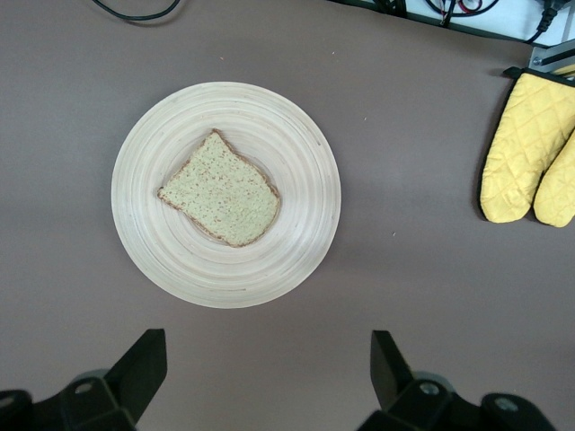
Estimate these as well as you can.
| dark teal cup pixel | can't see any dark teal cup |
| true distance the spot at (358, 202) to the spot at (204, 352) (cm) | 33 |
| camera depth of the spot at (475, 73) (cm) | 52 |
